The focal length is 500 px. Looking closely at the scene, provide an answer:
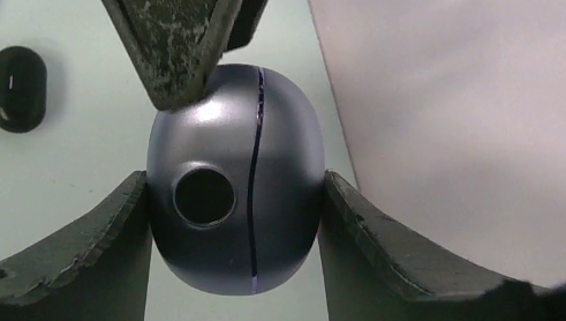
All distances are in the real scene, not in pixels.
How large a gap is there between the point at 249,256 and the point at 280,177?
0.89 inches

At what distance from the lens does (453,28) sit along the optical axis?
1.570 feet

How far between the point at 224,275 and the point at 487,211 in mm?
401

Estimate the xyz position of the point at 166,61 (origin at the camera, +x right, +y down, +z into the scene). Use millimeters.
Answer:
(-28, -23, 114)

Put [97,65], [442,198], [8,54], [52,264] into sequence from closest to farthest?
[52,264] → [8,54] → [97,65] → [442,198]

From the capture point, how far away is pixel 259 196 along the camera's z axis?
4.91 inches

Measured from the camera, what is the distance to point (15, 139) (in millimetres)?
353

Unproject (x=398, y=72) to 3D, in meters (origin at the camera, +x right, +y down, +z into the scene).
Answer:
(0.120, -0.093, 0.530)

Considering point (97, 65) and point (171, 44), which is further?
point (97, 65)

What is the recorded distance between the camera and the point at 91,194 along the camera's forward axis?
382 mm

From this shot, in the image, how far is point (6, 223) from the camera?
33.8 centimetres

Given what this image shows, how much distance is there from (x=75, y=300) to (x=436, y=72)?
0.48 metres

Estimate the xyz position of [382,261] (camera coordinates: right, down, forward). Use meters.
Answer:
(0.016, 0.017, 0.085)

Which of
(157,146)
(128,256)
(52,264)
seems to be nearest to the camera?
(52,264)

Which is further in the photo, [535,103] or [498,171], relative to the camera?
[498,171]

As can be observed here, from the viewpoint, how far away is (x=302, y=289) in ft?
1.61

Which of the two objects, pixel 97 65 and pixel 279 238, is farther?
pixel 97 65

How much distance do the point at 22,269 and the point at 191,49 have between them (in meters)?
0.06

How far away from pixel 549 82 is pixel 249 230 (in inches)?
15.09

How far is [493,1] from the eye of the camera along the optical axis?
449mm

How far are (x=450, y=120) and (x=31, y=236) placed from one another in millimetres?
383

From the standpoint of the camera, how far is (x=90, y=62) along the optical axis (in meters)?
0.41

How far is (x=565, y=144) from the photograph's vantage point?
0.42m
